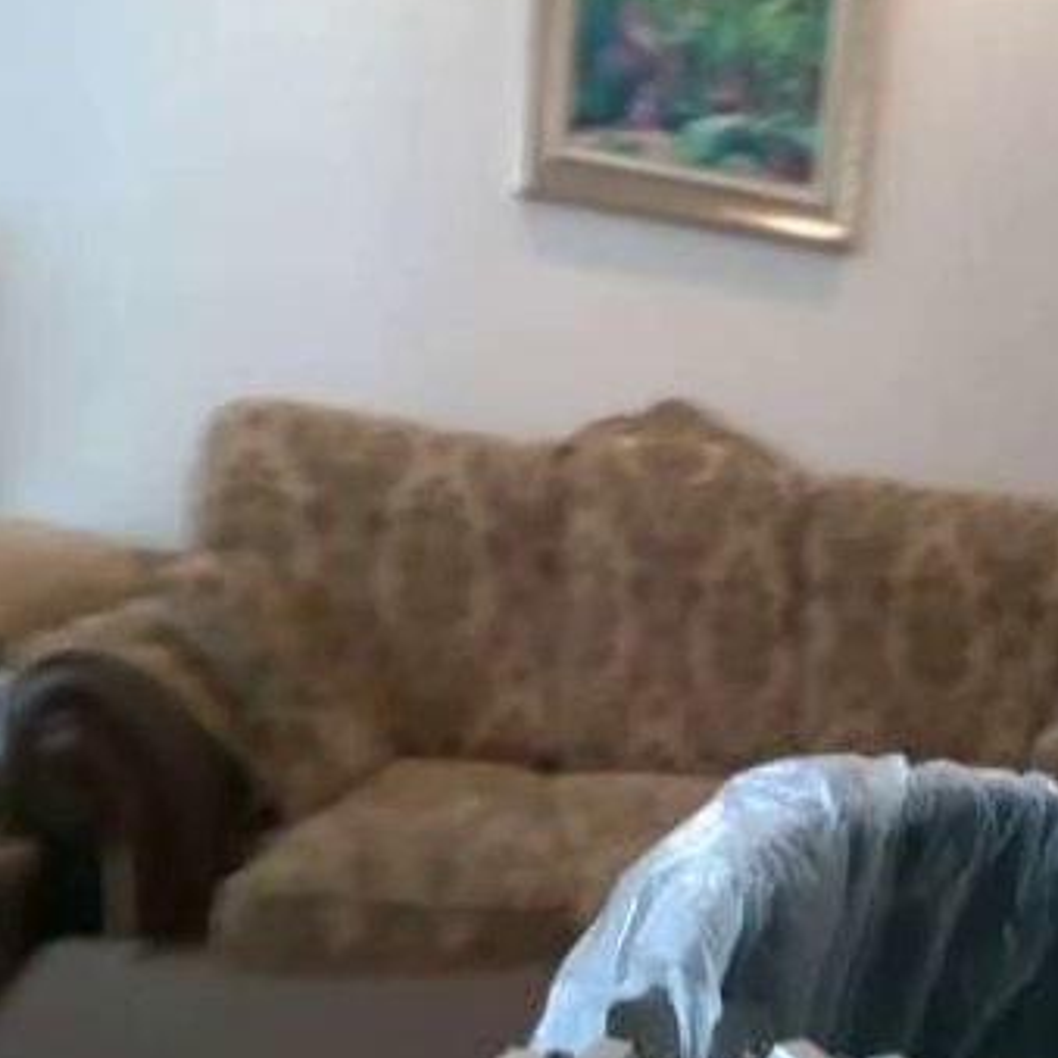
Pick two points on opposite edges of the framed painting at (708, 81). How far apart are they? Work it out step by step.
Real size ≈ 80.9 cm
Endpoints: (535, 71), (871, 91)
Apparent size = sqrt((871 - 535)^2 + (91 - 71)^2) = 337 px
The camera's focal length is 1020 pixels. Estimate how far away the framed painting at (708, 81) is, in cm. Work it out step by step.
Distance from the camera = focal length * real size / apparent size = 1020 * 80.9 / 337 = 244.9 cm
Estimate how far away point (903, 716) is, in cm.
226.3
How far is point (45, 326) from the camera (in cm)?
224.8
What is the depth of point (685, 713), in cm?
220.6
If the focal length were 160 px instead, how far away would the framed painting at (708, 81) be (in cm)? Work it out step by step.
Distance from the camera = focal length * real size / apparent size = 160 * 80.9 / 337 = 38.4 cm
